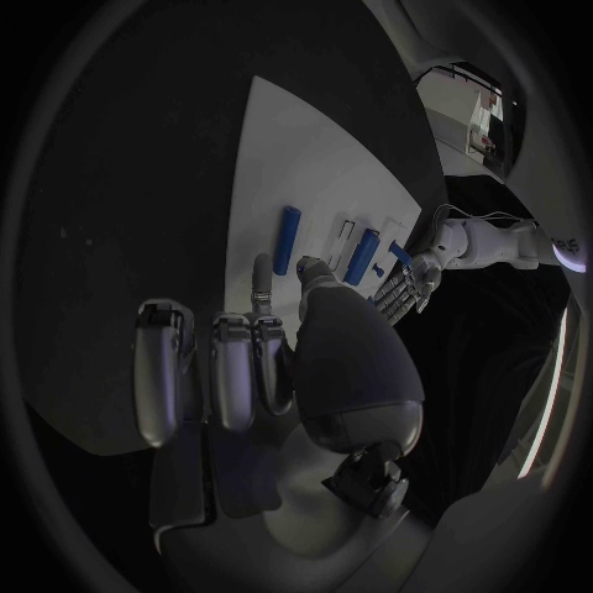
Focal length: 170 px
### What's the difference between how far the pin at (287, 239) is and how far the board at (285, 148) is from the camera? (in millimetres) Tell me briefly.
It's 32 mm deeper.

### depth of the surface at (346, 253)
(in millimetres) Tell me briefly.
Roughly 197 mm.

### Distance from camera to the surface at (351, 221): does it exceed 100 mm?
Yes

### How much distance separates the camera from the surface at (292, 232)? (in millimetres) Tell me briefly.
Estimated at 135 mm.

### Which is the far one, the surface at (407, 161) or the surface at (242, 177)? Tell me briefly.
The surface at (407, 161) is the farther one.

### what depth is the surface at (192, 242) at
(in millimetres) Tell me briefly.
Approximately 109 mm.

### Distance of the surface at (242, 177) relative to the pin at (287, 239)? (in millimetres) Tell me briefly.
Just about 54 mm.

